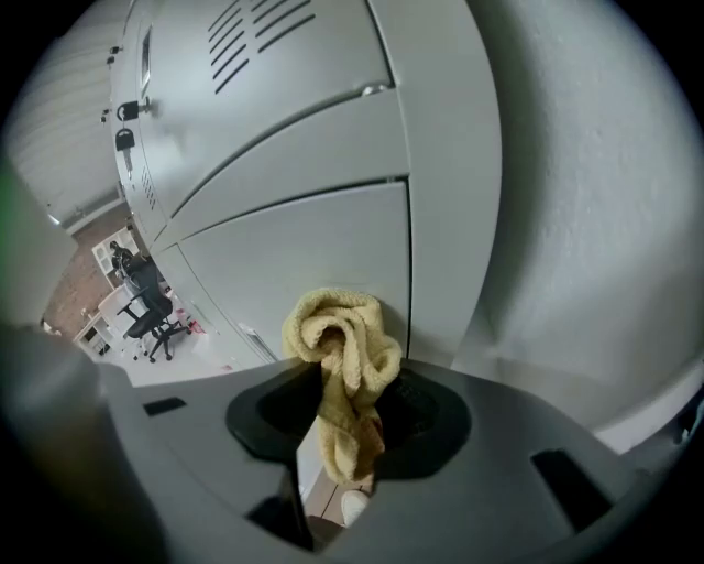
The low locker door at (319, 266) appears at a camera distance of 8.8 centimetres.
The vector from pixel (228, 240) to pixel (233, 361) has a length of 102.2 centimetres.
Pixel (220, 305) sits 21.8 centimetres from the camera.
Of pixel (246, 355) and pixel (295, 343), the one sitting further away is pixel (246, 355).
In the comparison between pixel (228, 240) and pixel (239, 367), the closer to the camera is pixel (228, 240).
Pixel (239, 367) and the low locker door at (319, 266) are 110.0 centimetres apart.
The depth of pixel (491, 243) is 6.0 centimetres.
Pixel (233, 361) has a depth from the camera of 77.9 centimetres.
